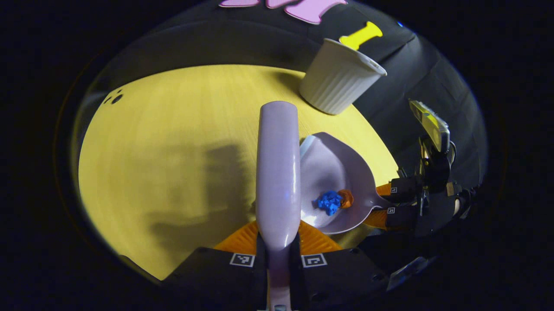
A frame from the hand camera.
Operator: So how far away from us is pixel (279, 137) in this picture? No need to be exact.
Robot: Measured from the camera, pixel (279, 137) is 5 inches away.
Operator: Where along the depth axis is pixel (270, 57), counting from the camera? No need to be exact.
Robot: From the lens, pixel (270, 57) is about 17 inches away.
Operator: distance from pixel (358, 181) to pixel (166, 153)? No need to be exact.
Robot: A straight line from pixel (358, 181) to pixel (166, 153) would be 15 inches long.
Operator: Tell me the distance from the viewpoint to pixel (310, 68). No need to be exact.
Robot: Pixel (310, 68) lies at roughly 13 inches from the camera.
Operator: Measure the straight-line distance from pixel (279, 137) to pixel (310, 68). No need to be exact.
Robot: In the real scene, pixel (279, 137) and pixel (310, 68) are separated by 15 inches, point to point.
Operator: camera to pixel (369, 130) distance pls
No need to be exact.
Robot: Seen from the camera, pixel (369, 130) lies at a depth of 20 inches.
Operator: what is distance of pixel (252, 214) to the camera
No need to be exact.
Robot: The image puts pixel (252, 214) at a depth of 8 inches.
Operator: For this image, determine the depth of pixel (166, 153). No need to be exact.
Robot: In camera coordinates, pixel (166, 153) has a depth of 7 inches.
